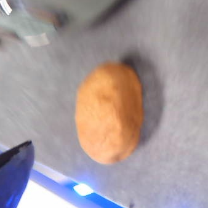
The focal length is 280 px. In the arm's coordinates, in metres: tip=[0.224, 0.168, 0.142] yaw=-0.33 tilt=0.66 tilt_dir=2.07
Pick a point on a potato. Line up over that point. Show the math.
Potato: pixel (110, 111)
Going straight down, the gripper lands at: (207, 132)
Error right in the picture ≈ -0.070 m
Error up in the picture ≈ 0.018 m
Picture right, in the arm's axes = (cos(yaw), sin(yaw)) = (cos(-0.33), sin(-0.33)) = (0.946, -0.324)
Picture up, in the arm's axes = (-sin(yaw), cos(yaw)) = (0.324, 0.946)
Move = error right × picture right + error up × picture up = -0.070 × (0.946, -0.324) + 0.018 × (0.324, 0.946) = (-0.060, 0.040) m
Target = tip + move = (0.224, 0.168) + (-0.060, 0.040) = (0.164, 0.208) m
Length of the move = √((-0.060)² + 0.040²) = 0.072 m
Lined up before moving (within 0.02 m)? 0.072 ≥ 0.02, so no
